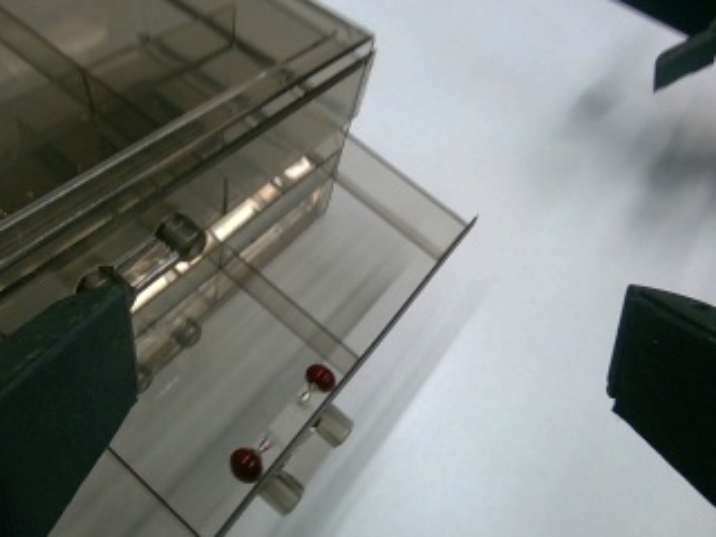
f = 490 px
Looking at this photo, what's the depth of the surface at (x=455, y=135) (inches)? Answer in JSON. Answer: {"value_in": 13.0}
Compared to the surface at (x=70, y=193), how much farther from the lens is the surface at (x=453, y=350) (inches)? Answer in JSON. Answer: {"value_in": 5.1}
Figure out whether the surface at (x=189, y=184) or the surface at (x=57, y=269) is nearer the camera. Answer in JSON. Answer: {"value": "surface at (x=57, y=269)"}
Which one is more distant from the lens: the surface at (x=455, y=444) or the surface at (x=307, y=424)? Answer in JSON. Answer: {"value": "surface at (x=455, y=444)"}
I need the actual distance from the surface at (x=307, y=424) to the surface at (x=455, y=444), not the on-screen one. (in inches) Answer in JSON. Answer: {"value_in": 3.9}
